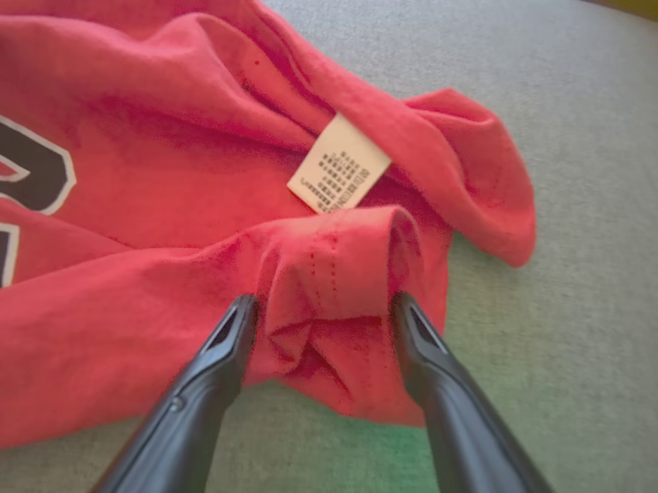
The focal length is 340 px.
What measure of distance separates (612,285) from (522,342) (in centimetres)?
5.8

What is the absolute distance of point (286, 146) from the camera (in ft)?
0.513

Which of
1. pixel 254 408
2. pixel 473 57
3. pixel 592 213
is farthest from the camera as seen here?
pixel 473 57

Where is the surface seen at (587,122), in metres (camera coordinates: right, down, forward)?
(0.158, -0.076, 0.209)

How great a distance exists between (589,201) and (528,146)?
42 millimetres

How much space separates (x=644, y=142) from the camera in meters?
0.212

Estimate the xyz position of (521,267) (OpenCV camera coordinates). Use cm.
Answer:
(8.7, 1.0, 15.7)

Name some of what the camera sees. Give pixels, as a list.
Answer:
- white care label (338, 170)

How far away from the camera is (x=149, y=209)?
144 mm

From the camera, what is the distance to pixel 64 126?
5.58 inches

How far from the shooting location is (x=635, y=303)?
158 millimetres

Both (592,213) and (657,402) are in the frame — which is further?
(592,213)

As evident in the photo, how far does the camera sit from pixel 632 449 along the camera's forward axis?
5.21 inches

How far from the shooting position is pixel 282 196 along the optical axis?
0.497ft

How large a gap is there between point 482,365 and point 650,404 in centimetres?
7.4

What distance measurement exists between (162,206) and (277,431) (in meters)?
0.102

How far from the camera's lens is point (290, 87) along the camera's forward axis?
0.159m

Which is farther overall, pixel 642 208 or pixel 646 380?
pixel 642 208
